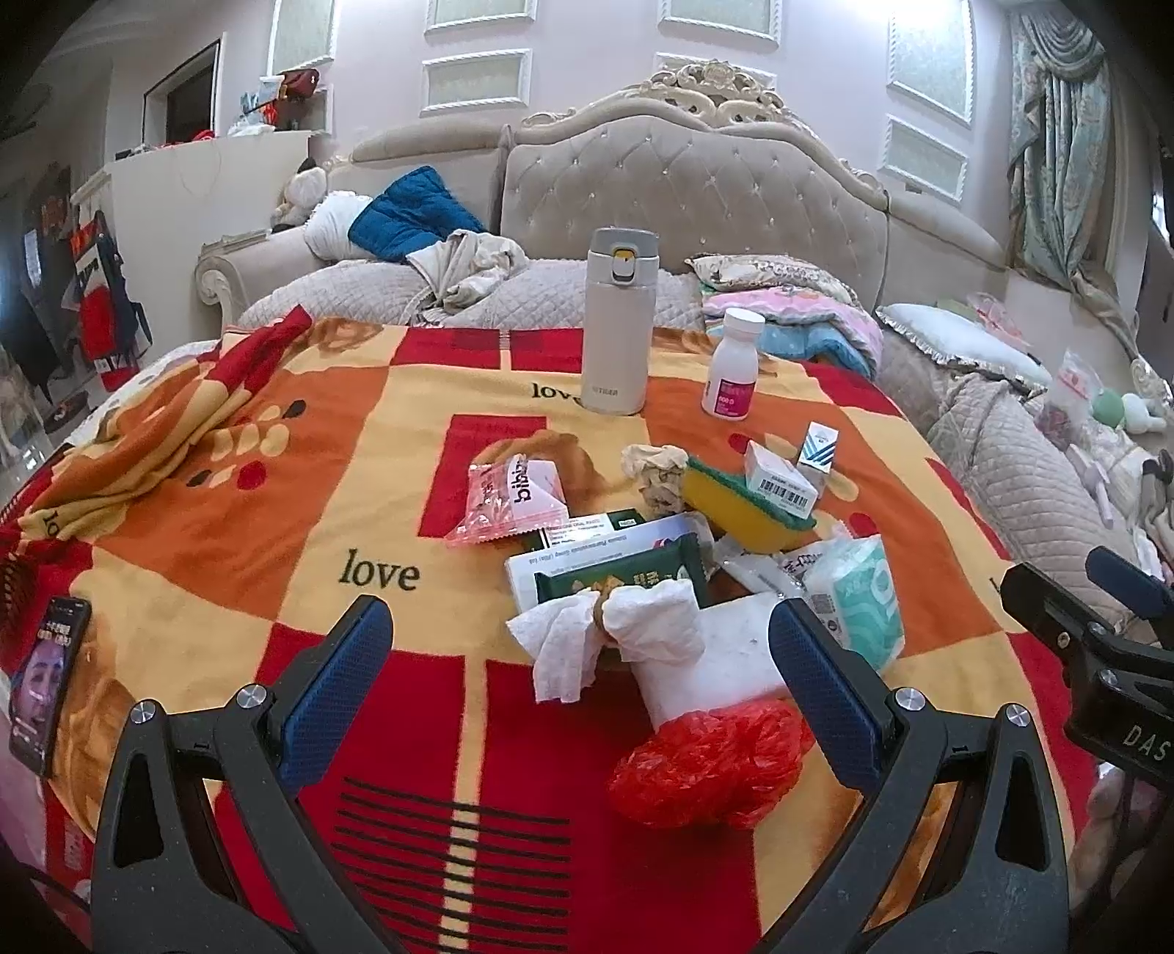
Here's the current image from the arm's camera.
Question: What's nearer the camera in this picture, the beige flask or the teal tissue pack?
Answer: teal tissue pack

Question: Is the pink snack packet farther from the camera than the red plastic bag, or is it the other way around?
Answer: pink snack packet

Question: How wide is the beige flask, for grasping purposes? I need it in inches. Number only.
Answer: 2.4

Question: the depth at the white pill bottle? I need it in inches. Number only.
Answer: 16.0

